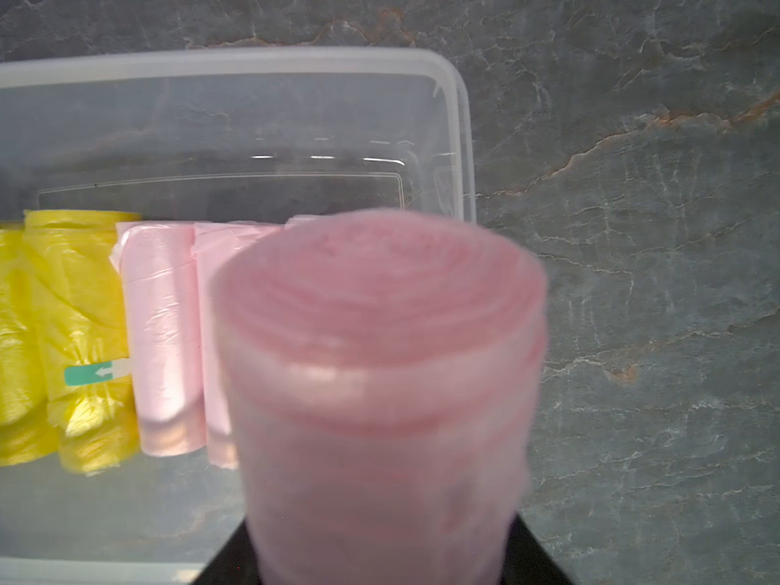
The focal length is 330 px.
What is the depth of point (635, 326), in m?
0.210
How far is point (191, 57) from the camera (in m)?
0.199
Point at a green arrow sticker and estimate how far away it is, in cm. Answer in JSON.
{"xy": [95, 372], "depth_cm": 17.5}
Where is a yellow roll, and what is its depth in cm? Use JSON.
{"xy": [69, 240], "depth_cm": 16.8}
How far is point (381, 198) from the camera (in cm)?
20.6
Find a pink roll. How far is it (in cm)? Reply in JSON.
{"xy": [153, 261], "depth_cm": 16.8}
